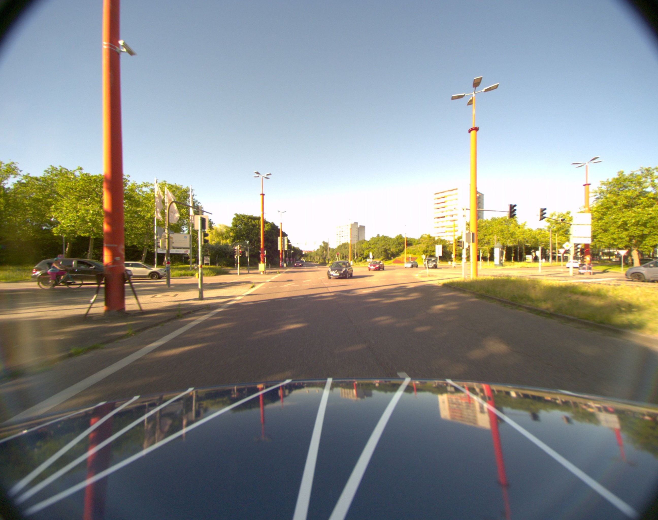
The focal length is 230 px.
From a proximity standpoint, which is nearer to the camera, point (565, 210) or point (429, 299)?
point (429, 299)

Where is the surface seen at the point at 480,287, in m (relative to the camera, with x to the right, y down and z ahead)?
(6.54, 1.08, 10.06)

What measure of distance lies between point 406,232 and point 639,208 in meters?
43.4

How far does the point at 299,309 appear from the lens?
8.09 meters

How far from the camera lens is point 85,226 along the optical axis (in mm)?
22037

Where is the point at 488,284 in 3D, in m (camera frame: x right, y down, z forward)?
(7.26, 1.02, 10.63)

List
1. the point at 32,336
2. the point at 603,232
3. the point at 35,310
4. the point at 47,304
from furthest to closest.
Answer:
the point at 603,232
the point at 47,304
the point at 35,310
the point at 32,336

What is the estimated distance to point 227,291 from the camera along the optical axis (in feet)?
43.4

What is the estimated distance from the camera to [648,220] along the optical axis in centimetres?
3335

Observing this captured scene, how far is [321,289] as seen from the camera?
42.8 feet

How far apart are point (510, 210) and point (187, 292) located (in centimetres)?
2441

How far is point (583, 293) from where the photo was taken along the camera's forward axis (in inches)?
320

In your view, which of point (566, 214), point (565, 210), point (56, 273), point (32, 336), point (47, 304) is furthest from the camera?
point (565, 210)

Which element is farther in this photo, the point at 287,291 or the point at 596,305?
the point at 287,291

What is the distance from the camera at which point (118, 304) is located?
6672mm

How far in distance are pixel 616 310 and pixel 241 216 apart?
65.5 metres

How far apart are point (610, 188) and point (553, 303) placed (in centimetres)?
5353

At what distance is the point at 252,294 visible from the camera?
1204 centimetres

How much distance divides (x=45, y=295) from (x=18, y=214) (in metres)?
31.4

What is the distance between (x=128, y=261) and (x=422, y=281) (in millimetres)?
55904

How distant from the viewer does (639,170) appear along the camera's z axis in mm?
36244

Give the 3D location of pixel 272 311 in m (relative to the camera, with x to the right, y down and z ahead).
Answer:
(-1.97, 1.66, 7.87)

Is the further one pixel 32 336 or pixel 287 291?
pixel 287 291
